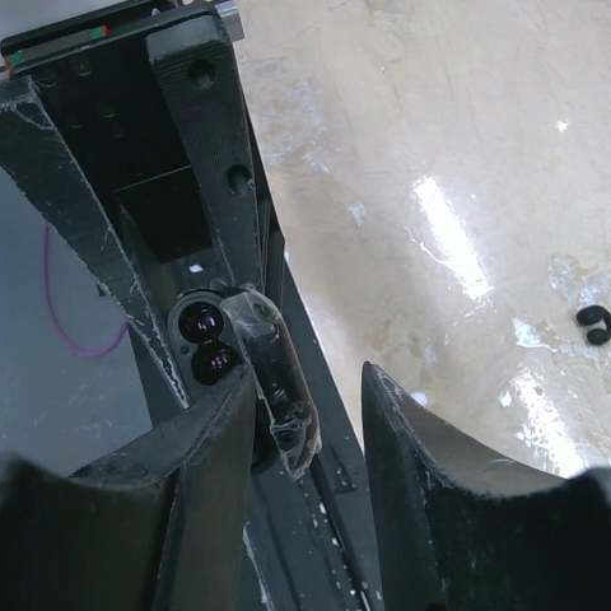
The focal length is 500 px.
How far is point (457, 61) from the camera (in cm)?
41.8
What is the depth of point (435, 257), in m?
0.382
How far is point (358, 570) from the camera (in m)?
0.344
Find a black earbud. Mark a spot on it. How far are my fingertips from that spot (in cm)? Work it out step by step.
Where the fingertips would meet: at (308, 373), depth ~ 14.9 cm
Black earbud: at (592, 315), depth ~ 33.7 cm
Ahead = object depth - fingertip depth = 33.7 - 14.9 = 18.8 cm
Right of the fingertips ~ 19.1 cm
Down from the fingertips ~ -1.7 cm
Straight-line distance = sqrt(ahead**2 + right**2 + down**2) = sqrt(18.8**2 + 19.1**2 + (-1.7)**2) = 26.9 cm
